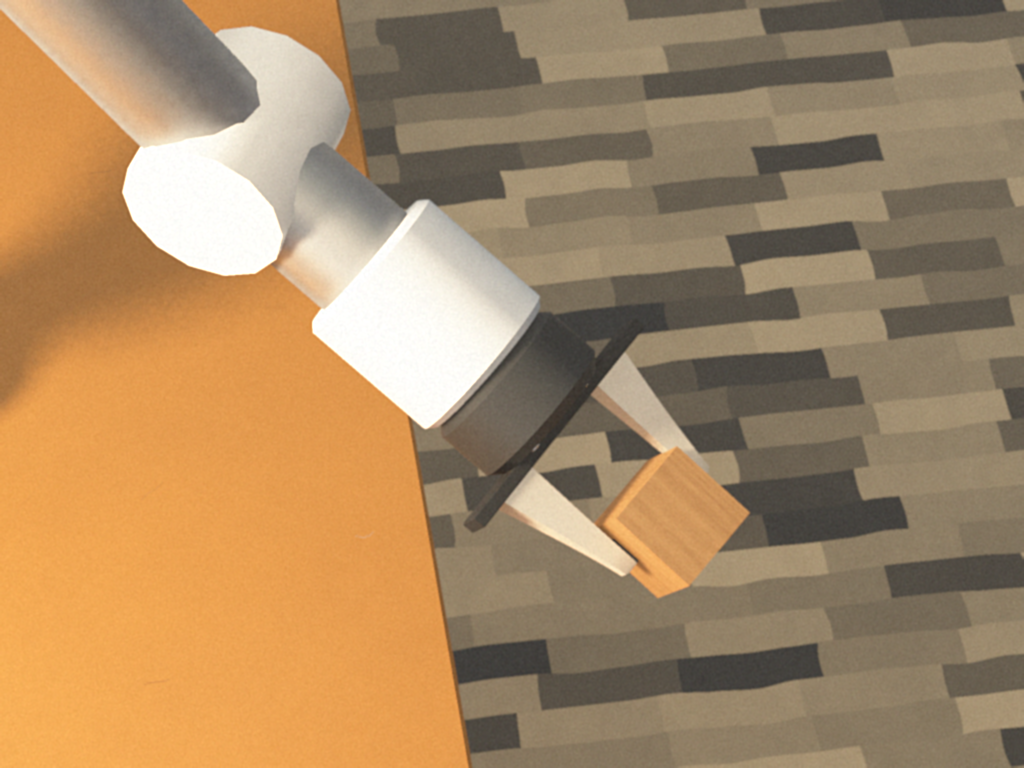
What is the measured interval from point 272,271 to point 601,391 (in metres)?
0.266

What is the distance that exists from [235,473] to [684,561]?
0.822ft

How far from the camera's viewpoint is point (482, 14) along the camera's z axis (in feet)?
9.943

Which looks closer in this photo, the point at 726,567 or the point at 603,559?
the point at 603,559

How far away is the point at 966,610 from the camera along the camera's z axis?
2660mm

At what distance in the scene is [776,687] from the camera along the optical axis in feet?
8.581

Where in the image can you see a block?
(671,521)

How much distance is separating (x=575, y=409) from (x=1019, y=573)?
3.735ft

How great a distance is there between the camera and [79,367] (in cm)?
177.8

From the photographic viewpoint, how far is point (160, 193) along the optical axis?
1.563 metres

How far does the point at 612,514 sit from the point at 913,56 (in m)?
1.468

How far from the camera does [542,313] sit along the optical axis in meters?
1.596

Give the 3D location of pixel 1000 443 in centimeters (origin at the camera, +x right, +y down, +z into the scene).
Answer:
(35.1, 4.3, 275.7)

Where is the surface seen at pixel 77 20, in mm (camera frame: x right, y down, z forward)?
(-169, -142, 1493)

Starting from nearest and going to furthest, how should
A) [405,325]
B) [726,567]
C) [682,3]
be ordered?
[405,325] < [726,567] < [682,3]

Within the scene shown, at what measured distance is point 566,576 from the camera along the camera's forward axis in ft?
8.772

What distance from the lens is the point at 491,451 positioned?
1579 mm

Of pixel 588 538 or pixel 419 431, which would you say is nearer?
pixel 588 538
